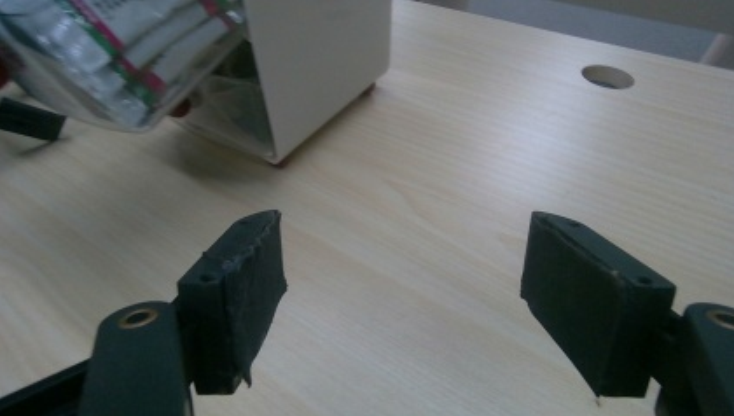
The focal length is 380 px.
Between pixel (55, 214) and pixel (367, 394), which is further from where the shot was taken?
pixel (55, 214)
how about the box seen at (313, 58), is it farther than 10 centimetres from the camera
yes
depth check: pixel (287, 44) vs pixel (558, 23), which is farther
pixel (558, 23)
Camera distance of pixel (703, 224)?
about 24.7 centimetres
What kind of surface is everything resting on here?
It's a tabletop with a light wood-grain finish.
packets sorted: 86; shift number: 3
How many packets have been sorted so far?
So far, 86 packets have been sorted.
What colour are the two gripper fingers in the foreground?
Black.
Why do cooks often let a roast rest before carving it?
Resting helps the meat hold on to its juices, so less runs out when it's cut.
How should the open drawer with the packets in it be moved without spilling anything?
Keep it level and move slowly.
